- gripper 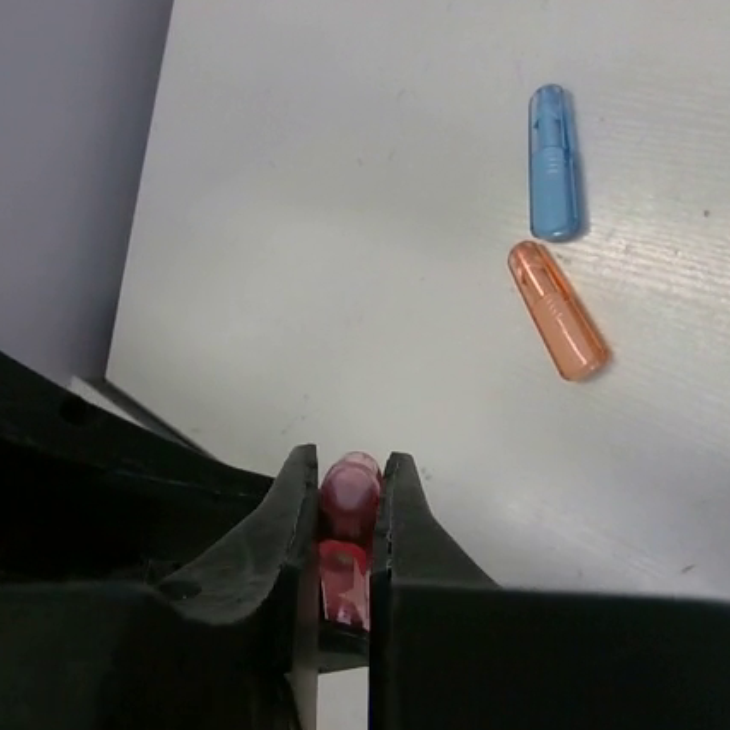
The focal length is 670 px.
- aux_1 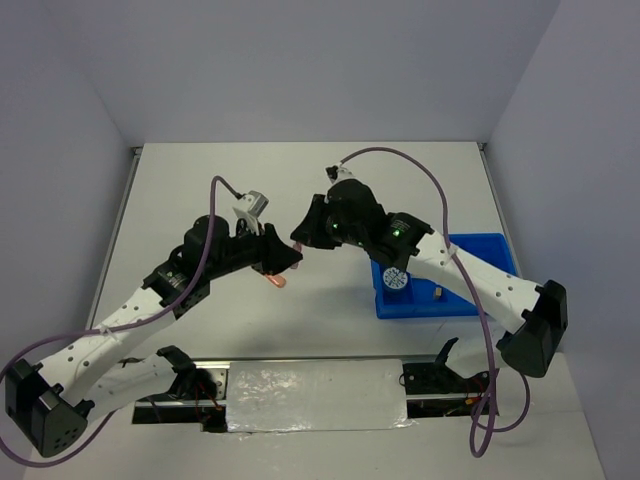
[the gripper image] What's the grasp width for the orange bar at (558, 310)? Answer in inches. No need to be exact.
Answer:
1 inch
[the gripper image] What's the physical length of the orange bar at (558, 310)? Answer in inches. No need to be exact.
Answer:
3 inches
